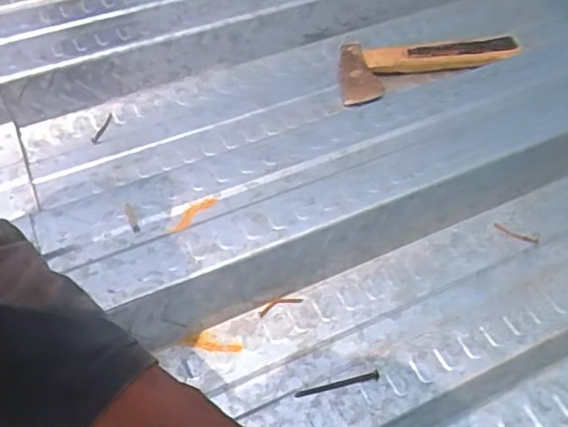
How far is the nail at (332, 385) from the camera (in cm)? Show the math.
Endpoints: (294, 397), (379, 374)
Physical size ≈ 7.7 cm
Size in the image = √((379 - 294)² + (397 - 374)²) = 88 px
Focal length ≈ 550 px
Distance = focal length × physical size / size in the image = 550 × 7.7 / 88 = 48.1 cm
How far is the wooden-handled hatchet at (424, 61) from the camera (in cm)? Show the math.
Endpoints: (338, 62), (517, 53)
Physical size ≈ 23.0 cm
Size in the image = √((517 - 338)² + (62 - 53)²) = 179 px
Distance = focal length × physical size / size in the image = 550 × 23.0 / 179 = 70.7 cm
